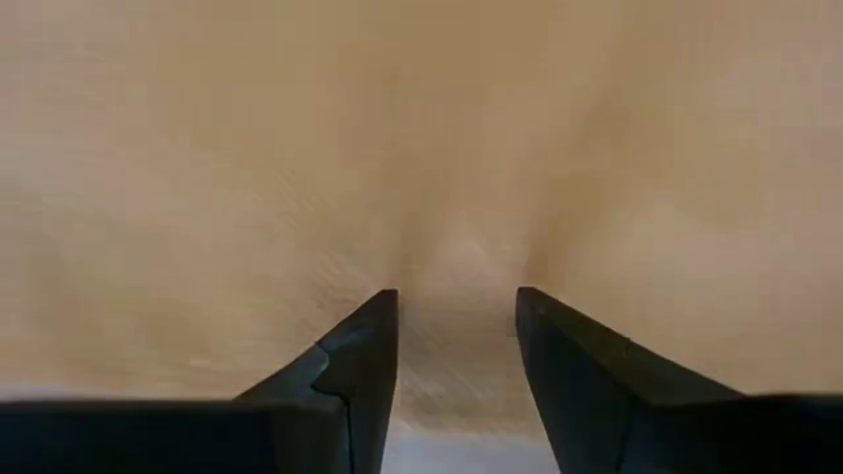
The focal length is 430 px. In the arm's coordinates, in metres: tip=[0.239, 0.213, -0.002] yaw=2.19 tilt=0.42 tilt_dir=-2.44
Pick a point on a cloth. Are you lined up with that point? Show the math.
Cloth: at (453, 310)
Spot straight below the gripper: (459, 307)
Offset right in the picture ≈ -0.002 m
Offset up in the picture ≈ -0.001 m
Picture right, in the arm's axes = (cos(yaw), sin(yaw)) = (cos(2.19), sin(2.19)) = (-0.580, 0.814)
Picture up, in the arm's axes = (-sin(yaw), cos(yaw)) = (-0.814, -0.580)
Move = offset right · picture right + offset up · picture up = -0.002 · (-0.580, 0.814) + (-0.001) · (-0.814, -0.580) = (0.002, -0.001) m
Target = tip + move = (0.239, 0.213) + (0.002, -0.001) = (0.241, 0.212) m
Distance to move = √(0.002² + (-0.001)²) = 0.002 m
Lined up (within 0.02 m)? 0.002 < 0.02, so yes
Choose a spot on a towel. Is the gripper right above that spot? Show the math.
Towel: at (459, 257)
Spot straight below the gripper: (459, 307)
Offset right in the picture ≈ 0.000 m
Offset up in the picture ≈ 0.014 m
Picture right, in the arm's axes = (cos(yaw), sin(yaw)) = (cos(2.19), sin(2.19)) = (-0.580, 0.814)
Picture up, in the arm's axes = (-sin(yaw), cos(yaw)) = (-0.814, -0.580)
Move = offset right · picture right + offset up · picture up = 0.000 · (-0.580, 0.814) + 0.014 · (-0.814, -0.580) = (-0.011, -0.008) m
Target = tip + move = (0.239, 0.213) + (-0.011, -0.008) = (0.228, 0.205) m
Distance to move = √((-0.011)² + (-0.008)²) = 0.014 m
Lined up (within 0.02 m)? 0.014 < 0.02, so yes
